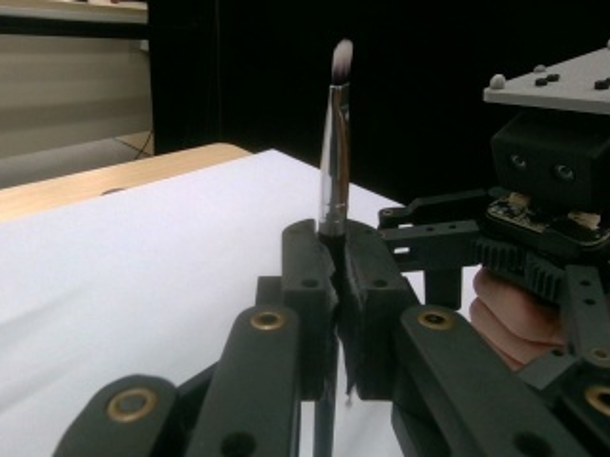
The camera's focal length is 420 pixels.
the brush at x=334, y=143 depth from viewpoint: 3.6 inches
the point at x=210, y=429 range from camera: 1.9 inches
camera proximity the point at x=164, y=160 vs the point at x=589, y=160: the point at x=589, y=160
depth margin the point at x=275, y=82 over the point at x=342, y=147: 45.5 inches
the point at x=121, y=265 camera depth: 13.1 inches
